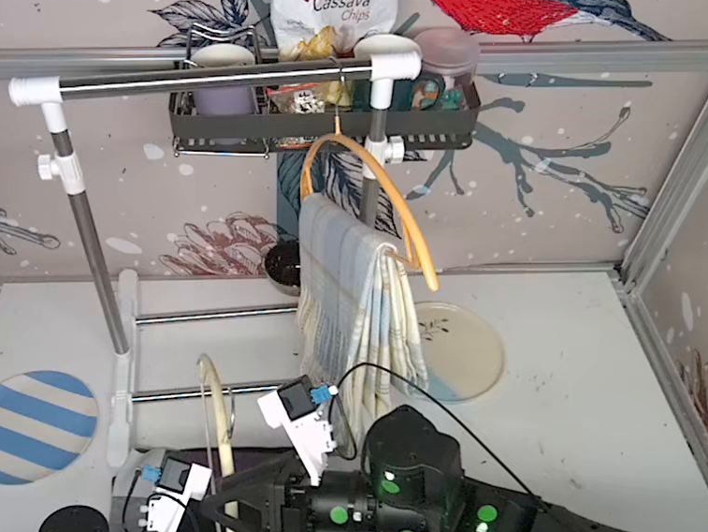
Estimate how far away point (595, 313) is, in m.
1.184
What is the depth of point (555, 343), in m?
1.144
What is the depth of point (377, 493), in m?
0.564
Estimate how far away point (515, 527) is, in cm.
54.0
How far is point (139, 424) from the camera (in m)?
1.042
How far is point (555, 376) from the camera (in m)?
1.095
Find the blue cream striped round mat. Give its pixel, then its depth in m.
(23, 427), 1.036 m
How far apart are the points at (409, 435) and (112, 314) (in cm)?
57.5
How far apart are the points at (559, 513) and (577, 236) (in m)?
0.858
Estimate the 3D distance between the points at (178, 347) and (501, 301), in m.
0.573
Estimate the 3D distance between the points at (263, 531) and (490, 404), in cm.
58.3
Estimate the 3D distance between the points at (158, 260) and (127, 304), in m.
0.144
